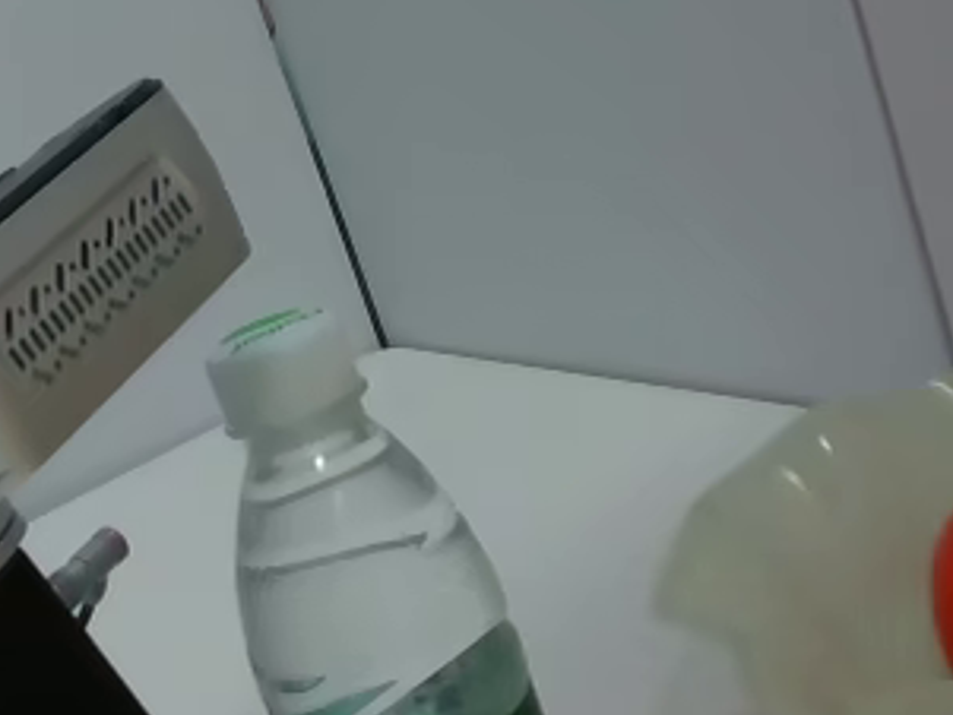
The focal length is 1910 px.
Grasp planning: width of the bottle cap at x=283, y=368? Probably around 3 cm.
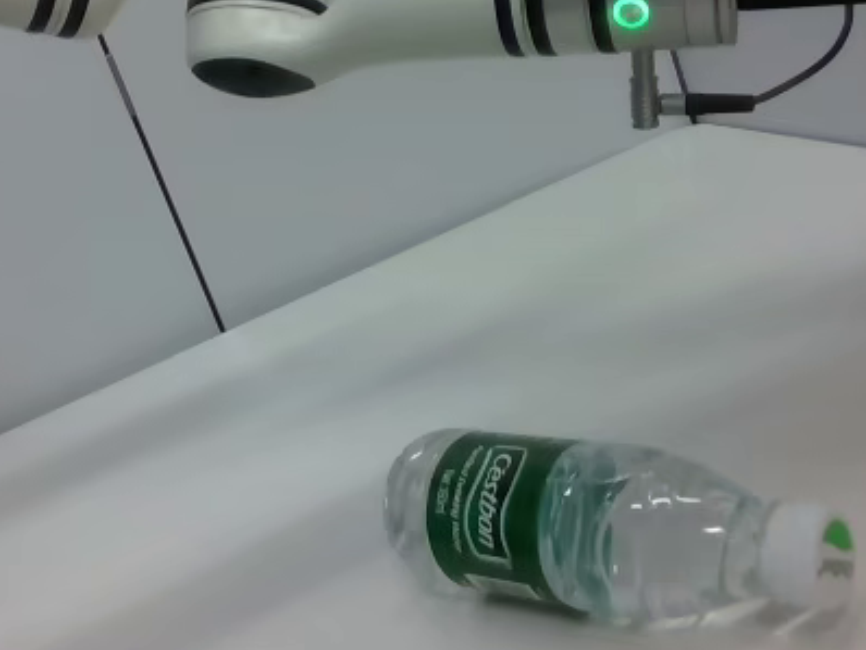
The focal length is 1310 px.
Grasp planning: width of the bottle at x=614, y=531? Probably around 6 cm.
